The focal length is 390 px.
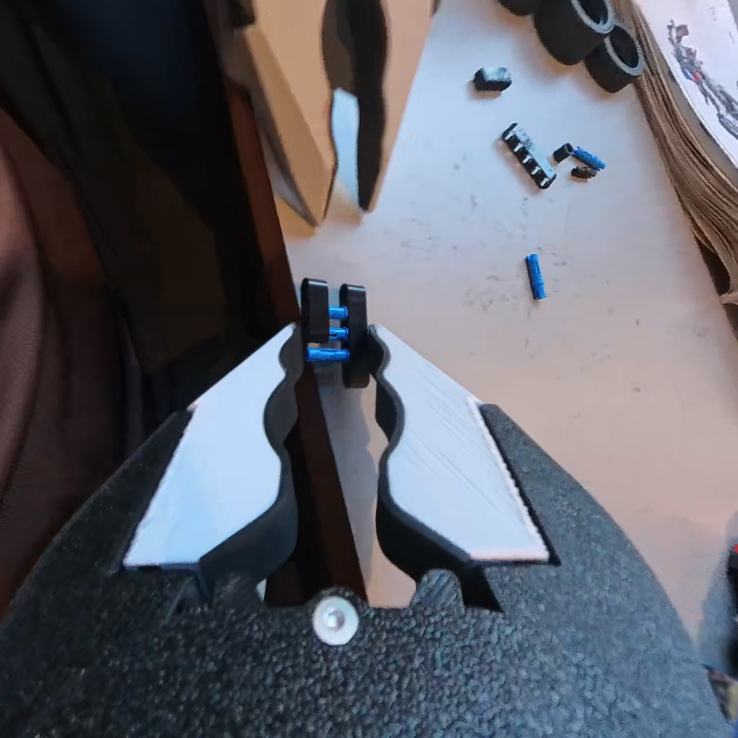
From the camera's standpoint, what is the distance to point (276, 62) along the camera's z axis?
11.0cm

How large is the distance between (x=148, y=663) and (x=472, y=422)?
7.3 cm

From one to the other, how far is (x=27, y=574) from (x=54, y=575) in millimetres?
73

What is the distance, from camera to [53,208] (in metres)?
0.15

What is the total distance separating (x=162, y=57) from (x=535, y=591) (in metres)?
0.31

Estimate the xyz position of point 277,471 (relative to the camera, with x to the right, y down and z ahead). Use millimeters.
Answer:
(-18, 20, 77)

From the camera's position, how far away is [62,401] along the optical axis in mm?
123

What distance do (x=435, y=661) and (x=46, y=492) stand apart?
0.12 meters

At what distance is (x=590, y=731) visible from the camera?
0.04 meters

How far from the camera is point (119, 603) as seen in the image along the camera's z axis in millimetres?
54

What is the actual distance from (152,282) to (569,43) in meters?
0.29

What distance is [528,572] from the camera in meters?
0.06

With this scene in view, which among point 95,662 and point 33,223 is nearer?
point 95,662

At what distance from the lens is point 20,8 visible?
20.0 centimetres

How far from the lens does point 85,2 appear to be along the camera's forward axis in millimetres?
210

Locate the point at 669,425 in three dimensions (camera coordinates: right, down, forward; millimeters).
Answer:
(177, 34, 249)

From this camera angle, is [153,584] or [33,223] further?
[33,223]

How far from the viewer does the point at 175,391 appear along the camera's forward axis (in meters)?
0.20

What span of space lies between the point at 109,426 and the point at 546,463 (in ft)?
0.51

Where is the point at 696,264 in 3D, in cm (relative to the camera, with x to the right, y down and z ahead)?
(22.9, -7.4, 29.7)
